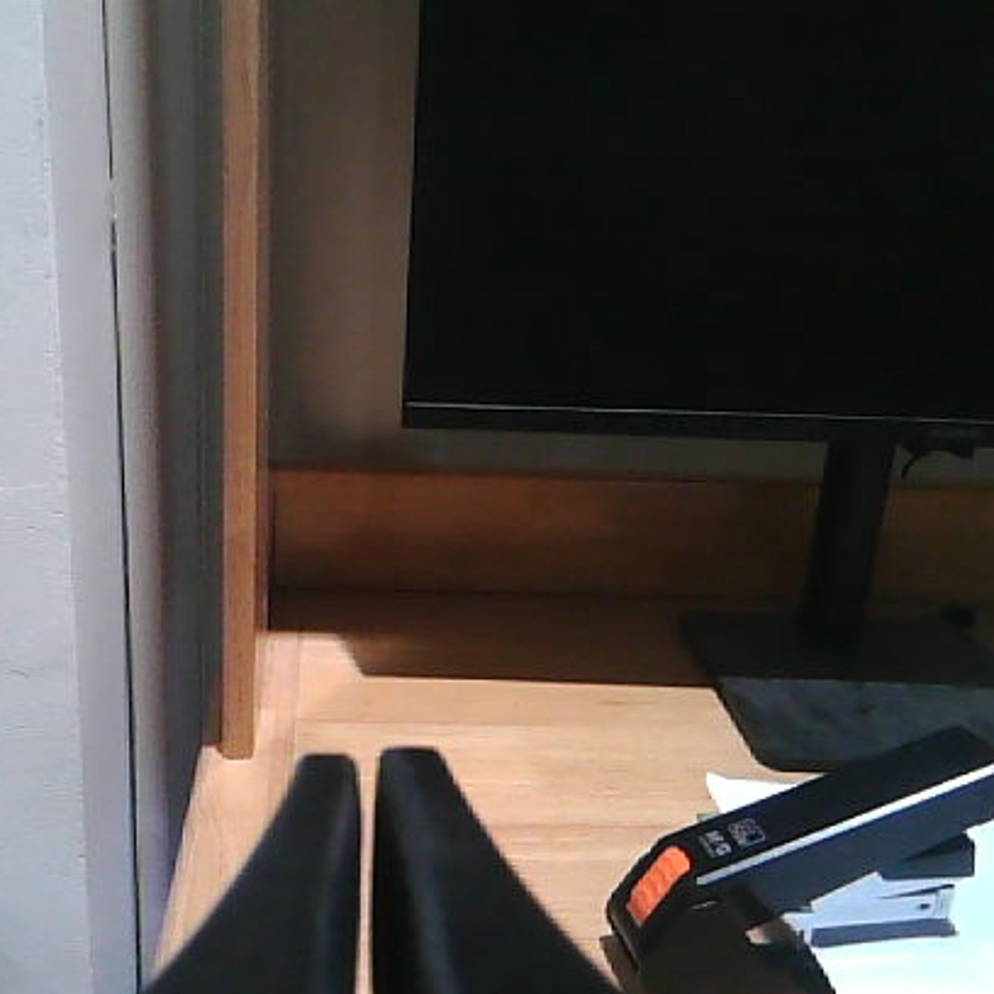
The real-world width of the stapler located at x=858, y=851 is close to 0.060 m.
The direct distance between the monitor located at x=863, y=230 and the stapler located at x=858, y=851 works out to 0.286 m.
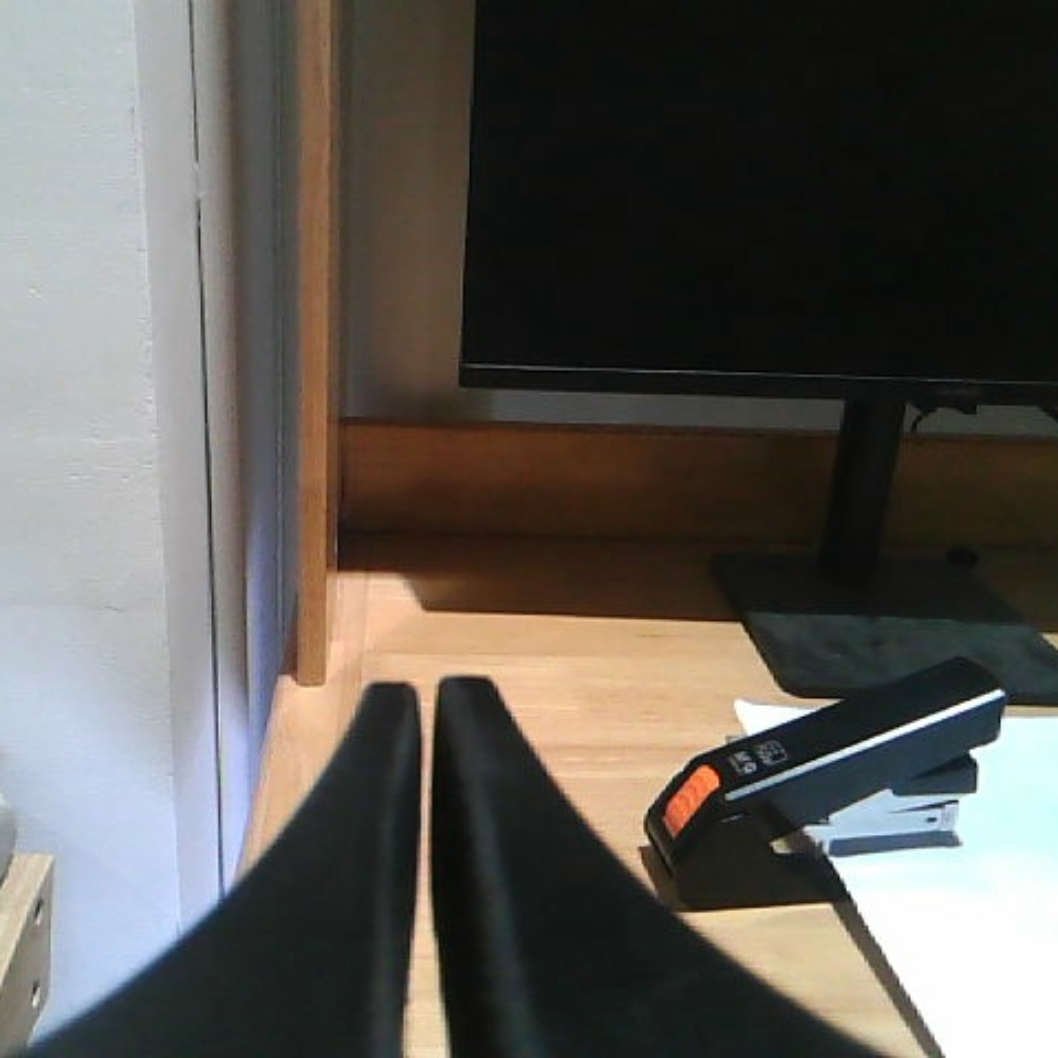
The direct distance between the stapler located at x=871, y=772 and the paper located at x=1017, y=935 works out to 0.076 m.
